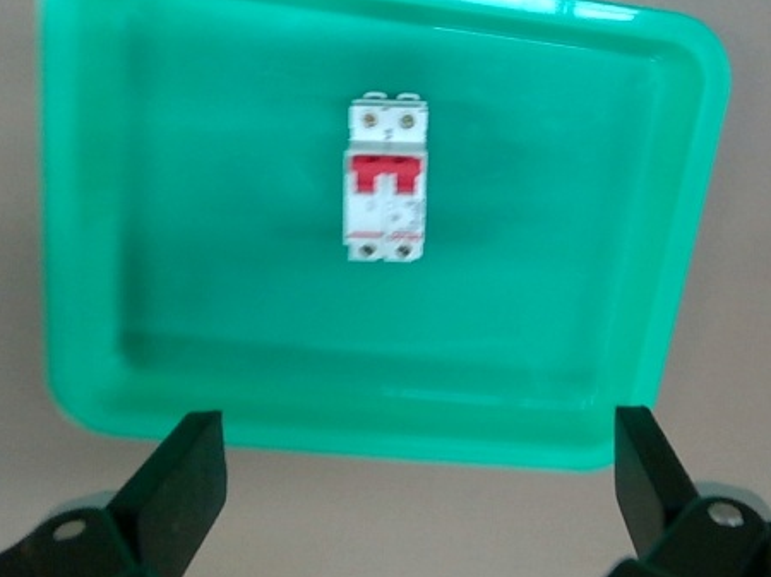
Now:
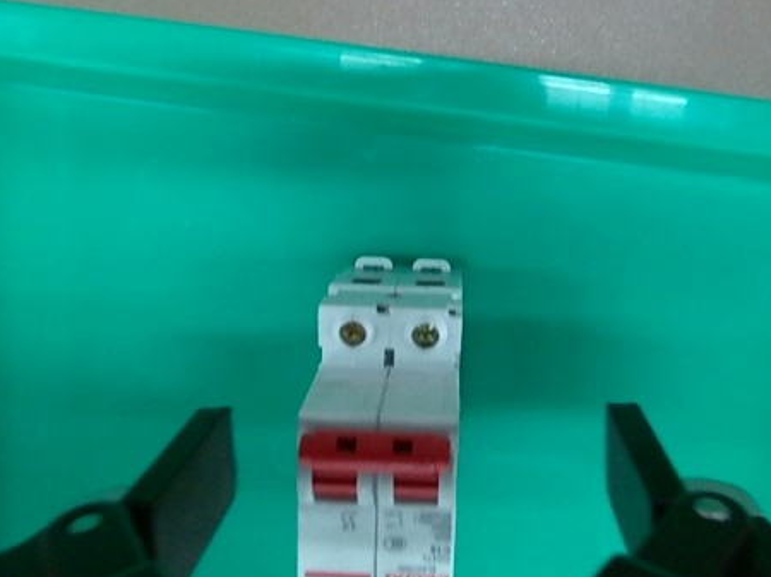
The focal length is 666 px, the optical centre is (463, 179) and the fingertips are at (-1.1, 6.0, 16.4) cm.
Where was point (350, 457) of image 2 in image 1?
[372, 167]
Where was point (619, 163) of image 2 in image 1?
[516, 37]
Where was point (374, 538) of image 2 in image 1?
[383, 214]
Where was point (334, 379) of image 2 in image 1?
[359, 143]
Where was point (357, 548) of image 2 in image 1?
[375, 220]
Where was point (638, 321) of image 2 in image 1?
[527, 130]
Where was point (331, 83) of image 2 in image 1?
out of view
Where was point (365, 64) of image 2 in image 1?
out of view
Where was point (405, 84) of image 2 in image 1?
out of view
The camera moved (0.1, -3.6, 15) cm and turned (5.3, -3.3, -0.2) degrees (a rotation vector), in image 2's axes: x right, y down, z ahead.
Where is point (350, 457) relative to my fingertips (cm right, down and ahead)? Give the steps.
Same point in image 1: (372, 167)
Lens distortion: small
Without the rotation = (372, 167) rotated by (-5.3, 3.3, 0.2) degrees = (411, 228)
Disparity in y = 228 − 457 = -229 px
Pixels from centre = 228 − 179 = 49 px
Depth = (focal length × move down − pixels from centre × move ahead) / disparity = (666 × (-3.6) − 49 × 15) / (-229) = (-2397.6 − 735) / (-229) = -3132.6 / (-229) = 13.7 cm
Right of the camera = (x − centre x) × depth / focal length = (350 − 463) × 13.7 / 666 = -2.3 cm
Down from the camera = (y − centre y) × depth / focal length = (457 − 179) × 13.7 / 666 = 5.7 cm
Offset = (right, down, depth) − fingertips = (-2.3, 5.7, 13.7) − (-1.1, 6.0, 16.4) = (-1.2, -0.3, -2.7) cm
Between the fingers? maybe
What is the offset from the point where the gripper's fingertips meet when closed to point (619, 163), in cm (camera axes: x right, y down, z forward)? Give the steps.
Same point in image 1: (516, 37)
Lens distortion: small
Without the rotation = (516, 37) rotated by (-5.3, 3.3, 0.2) degrees = (554, 100)
Disparity in x = 554 − 619 = -65 px
Pixels from centre = 554 − 463 = 91 px
Depth = (focal length × move right − pixels from centre × move ahead) / disparity = (666 × 0.1 − 91 × 15) / (-65) = (66.6 − 1365) / (-65) = -1298.4 / (-65) = 20.0 cm
Right of the camera = (x − centre x) × depth / focal length = (619 − 463) × 20.0 / 666 = 4.7 cm
Down from the camera = (y − centre y) × depth / focal length = (163 − 179) × 20.0 / 666 = -0.5 cm
Offset = (right, down, depth) − fingertips = (4.7, -0.5, 20.0) − (-1.1, 6.0, 16.4) = (5.8, -6.5, 3.6) cm
Between the fingers? no
